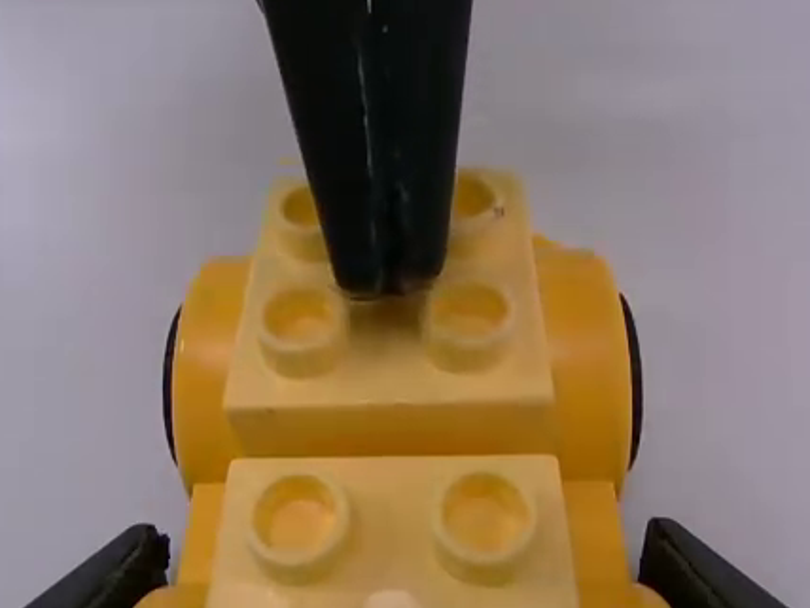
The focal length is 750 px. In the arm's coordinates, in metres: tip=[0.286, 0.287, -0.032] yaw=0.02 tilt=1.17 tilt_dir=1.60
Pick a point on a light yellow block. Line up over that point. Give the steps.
Light yellow block: pixel (394, 597)
Where the gripper would land: (405, 567)
Offset right in the picture ≈ 0.000 m
Offset up in the picture ≈ -0.014 m
Picture right, in the arm's axes = (cos(yaw), sin(yaw)) = (cos(0.02), sin(0.02)) = (1.000, 0.020)
Picture up, in the arm's axes = (-sin(yaw), cos(yaw)) = (-0.020, 1.000)
Move = offset right × picture right + offset up × picture up = 0.000 × (1.000, 0.020) + (-0.014) × (-0.020, 1.000) = (0.000, -0.014) m
New position = tip + move = (0.286, 0.287) + (0.000, -0.014) = (0.286, 0.273) m
Distance to move = √(0.000² + (-0.014)²) = 0.014 m
Already lined up (within 0.02 m)? 0.014 < 0.02, so yes
